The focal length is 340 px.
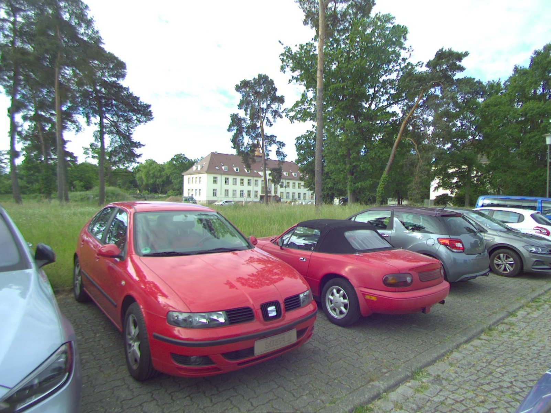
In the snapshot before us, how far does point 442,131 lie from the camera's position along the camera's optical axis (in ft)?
137

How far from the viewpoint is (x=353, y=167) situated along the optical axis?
4720 cm

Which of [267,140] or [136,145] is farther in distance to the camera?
[267,140]

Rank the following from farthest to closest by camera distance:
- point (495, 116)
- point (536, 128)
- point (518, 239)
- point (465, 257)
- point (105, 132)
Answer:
point (536, 128), point (495, 116), point (105, 132), point (518, 239), point (465, 257)

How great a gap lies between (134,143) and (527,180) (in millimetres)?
53938

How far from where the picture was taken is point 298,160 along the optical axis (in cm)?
7584

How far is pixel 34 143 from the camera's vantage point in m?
46.5

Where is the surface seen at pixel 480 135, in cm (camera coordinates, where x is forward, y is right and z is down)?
(4950, 3018, -1005)

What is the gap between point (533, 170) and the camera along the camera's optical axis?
171ft

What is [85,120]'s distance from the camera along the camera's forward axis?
126 ft

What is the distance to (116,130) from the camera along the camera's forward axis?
1733 inches

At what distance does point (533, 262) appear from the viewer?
23.7 feet

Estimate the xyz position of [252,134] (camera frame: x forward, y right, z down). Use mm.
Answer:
(55206, -3672, -11200)

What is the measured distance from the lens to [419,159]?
41903 mm

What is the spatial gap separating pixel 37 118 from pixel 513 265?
152ft

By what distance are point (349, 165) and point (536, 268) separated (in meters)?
38.5

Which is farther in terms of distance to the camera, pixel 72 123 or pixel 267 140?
pixel 267 140

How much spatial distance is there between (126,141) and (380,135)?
3326 centimetres

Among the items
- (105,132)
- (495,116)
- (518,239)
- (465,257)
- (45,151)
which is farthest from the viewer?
(495,116)

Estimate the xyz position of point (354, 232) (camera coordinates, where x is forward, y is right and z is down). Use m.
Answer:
(4.82, 1.12, 0.35)

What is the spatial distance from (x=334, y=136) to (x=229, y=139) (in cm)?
1758

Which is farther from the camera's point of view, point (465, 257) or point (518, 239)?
point (518, 239)

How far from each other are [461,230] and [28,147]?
5485 cm
